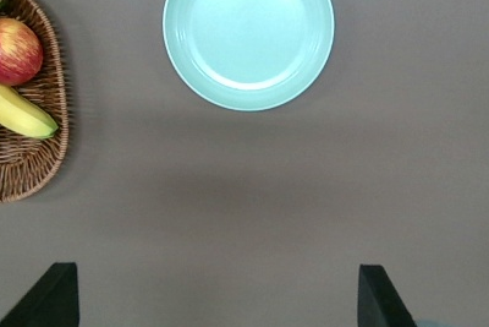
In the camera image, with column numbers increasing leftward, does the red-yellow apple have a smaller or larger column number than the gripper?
larger

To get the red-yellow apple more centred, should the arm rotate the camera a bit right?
no

